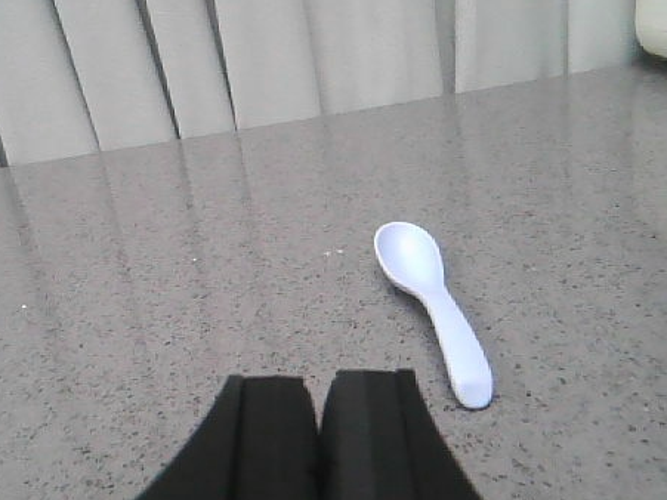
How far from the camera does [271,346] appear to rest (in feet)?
1.199

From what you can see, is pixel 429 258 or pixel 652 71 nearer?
pixel 429 258

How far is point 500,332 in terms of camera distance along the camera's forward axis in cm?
35.2

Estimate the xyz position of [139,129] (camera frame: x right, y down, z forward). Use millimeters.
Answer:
(-199, -124, 747)

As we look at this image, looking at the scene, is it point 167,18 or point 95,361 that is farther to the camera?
point 167,18

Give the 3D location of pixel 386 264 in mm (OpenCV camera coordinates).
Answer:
(29, 8, 394)

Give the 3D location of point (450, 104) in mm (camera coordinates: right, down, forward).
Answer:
(118, -147, 738)

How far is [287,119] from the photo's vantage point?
0.765m

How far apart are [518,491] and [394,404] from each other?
7.12 inches

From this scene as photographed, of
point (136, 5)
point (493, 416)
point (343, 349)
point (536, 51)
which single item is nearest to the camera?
point (493, 416)

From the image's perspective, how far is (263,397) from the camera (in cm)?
10.4

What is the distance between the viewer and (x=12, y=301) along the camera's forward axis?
456mm

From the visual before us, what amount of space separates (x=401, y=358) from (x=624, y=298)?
0.118 m

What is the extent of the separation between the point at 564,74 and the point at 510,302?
1.597 feet

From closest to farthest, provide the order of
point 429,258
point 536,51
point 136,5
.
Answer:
point 429,258 → point 136,5 → point 536,51

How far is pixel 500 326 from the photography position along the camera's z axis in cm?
35.6

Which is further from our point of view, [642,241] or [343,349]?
[642,241]

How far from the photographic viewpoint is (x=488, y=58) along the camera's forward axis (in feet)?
2.517

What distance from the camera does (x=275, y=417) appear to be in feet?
0.325

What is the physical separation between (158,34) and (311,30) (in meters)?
0.154

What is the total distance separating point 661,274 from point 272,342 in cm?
20.2

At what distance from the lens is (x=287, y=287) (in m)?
0.421

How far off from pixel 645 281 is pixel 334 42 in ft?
1.549
